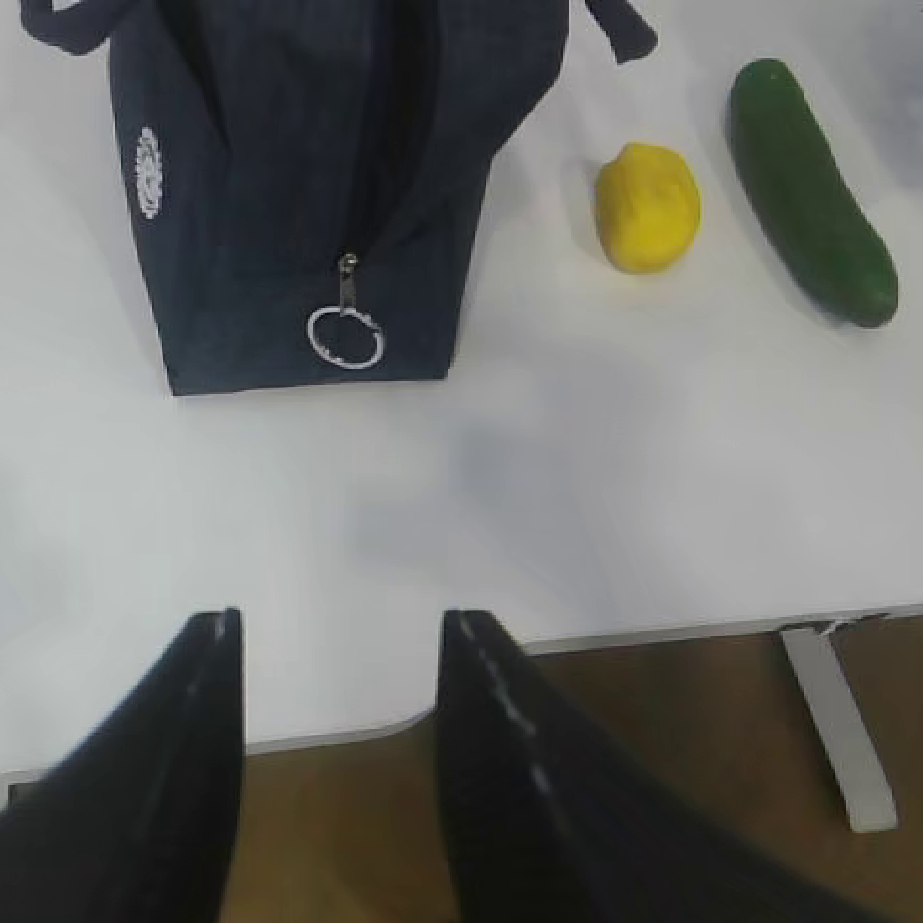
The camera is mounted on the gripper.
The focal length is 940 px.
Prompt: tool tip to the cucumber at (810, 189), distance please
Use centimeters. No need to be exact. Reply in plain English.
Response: The cucumber at (810, 189) sits 43 cm from the gripper's fingertips.

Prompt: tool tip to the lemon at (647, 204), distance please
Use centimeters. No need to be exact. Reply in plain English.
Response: The lemon at (647, 204) sits 39 cm from the gripper's fingertips.

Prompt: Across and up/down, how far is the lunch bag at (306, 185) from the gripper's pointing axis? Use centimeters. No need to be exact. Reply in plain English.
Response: To line the gripper up with the lunch bag at (306, 185) in its own frame, it should move 1 cm to the left and 4 cm up.

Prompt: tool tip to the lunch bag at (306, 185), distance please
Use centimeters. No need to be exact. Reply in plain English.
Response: The lunch bag at (306, 185) sits 22 cm from the gripper's fingertips.

